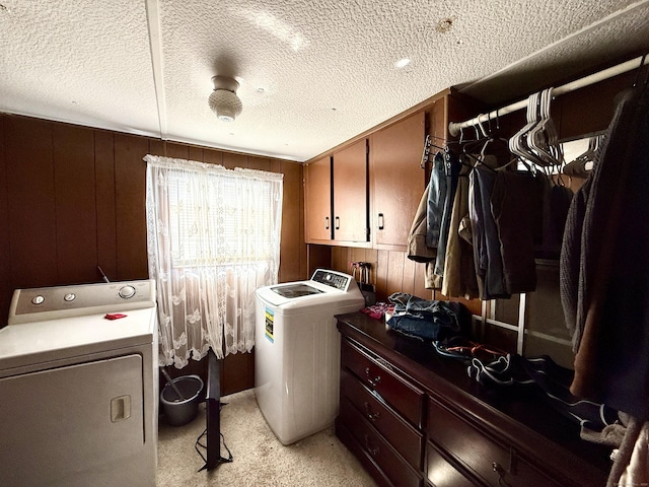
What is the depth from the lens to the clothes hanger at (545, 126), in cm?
94.7
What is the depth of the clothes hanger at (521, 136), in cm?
97.2
